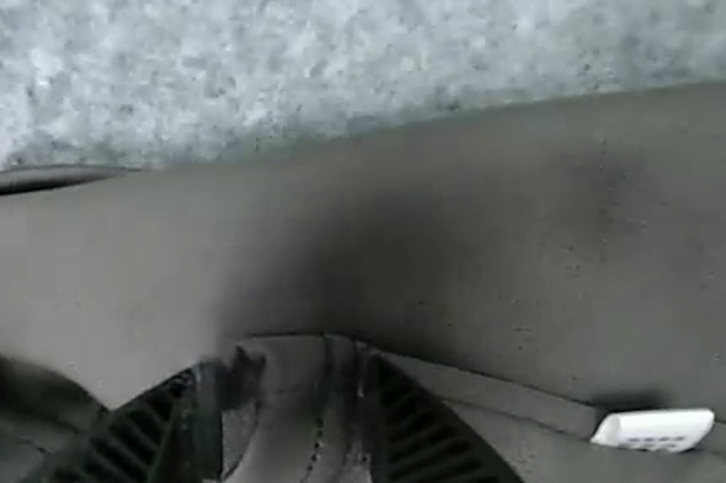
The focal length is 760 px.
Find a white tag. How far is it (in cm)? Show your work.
Pixel: (649, 429)
Opposite edges: (595, 431), (709, 431)
Apparent size = 709 − 595 = 114 px
Physical size ≈ 2.0 cm
Distance = focal length × physical size / apparent size = 760 × 2.0 / 114 = 13.3 cm
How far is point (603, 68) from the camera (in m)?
0.121
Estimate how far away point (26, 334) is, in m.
0.139
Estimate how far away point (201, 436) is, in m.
0.121
